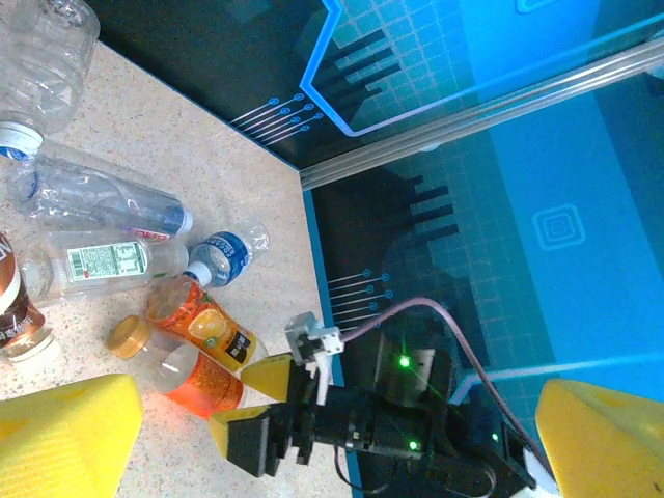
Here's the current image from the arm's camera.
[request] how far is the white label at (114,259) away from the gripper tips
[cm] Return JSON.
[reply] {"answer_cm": 32.8}
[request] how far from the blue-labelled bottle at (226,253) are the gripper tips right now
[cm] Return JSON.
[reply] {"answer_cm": 42.9}
